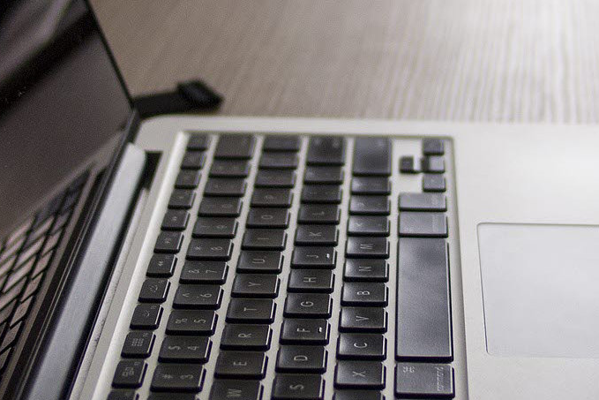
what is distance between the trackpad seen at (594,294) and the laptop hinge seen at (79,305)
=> 0.174 meters
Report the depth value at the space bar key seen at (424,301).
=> 0.416 meters
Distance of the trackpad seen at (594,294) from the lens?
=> 0.422 meters
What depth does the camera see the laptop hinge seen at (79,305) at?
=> 0.408 meters
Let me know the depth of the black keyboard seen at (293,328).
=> 0.401 meters
